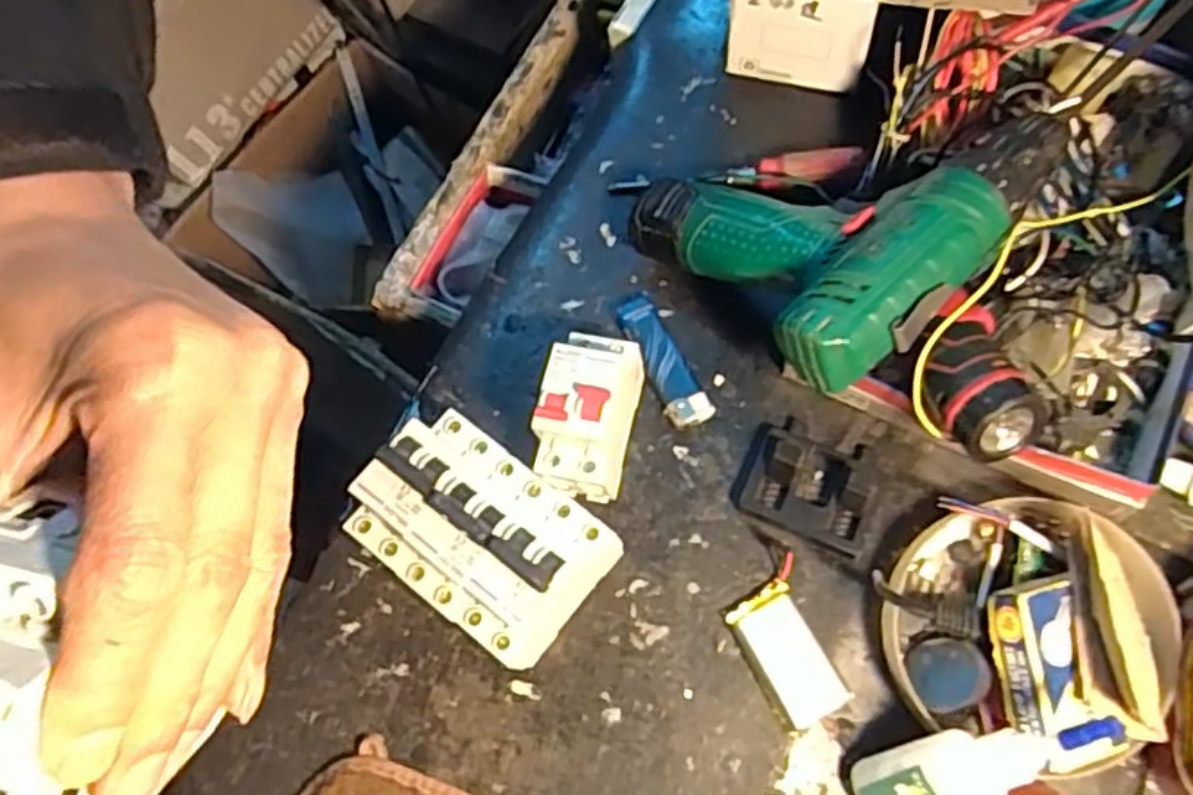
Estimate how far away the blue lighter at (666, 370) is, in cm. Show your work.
Edge pixels: (623, 300), (698, 425)
Real size ≈ 8.1 cm
Size in the image = sqrt((698 - 623)^2 + (425 - 300)^2) = 146 px
Focal length ≈ 850 px
Depth = focal length * real size / size in the image = 850 * 8.1 / 146 = 47.2 cm
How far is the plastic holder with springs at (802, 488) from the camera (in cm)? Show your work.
Edge pixels: (744, 456), (870, 511)
Real size ≈ 7.1 cm
Size in the image = sqrt((870 - 744)^2 + (511 - 456)^2) = 137 px
Depth = focal length * real size / size in the image = 850 * 7.1 / 137 = 44.1 cm
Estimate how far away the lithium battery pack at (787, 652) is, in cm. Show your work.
Edge pixels: (759, 587), (816, 725)
Real size ≈ 7.5 cm
Size in the image = sqrt((816 - 759)^2 + (725 - 587)^2) = 149 px
Depth = focal length * real size / size in the image = 850 * 7.5 / 149 = 42.8 cm
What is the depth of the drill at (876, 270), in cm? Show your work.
Edge pixels: (632, 233), (1061, 155)
Real size ≈ 23.0 cm
Size in the image = sqrt((1061 - 632)^2 + (233 - 155)^2) = 436 px
Depth = focal length * real size / size in the image = 850 * 23.0 / 436 = 44.8 cm
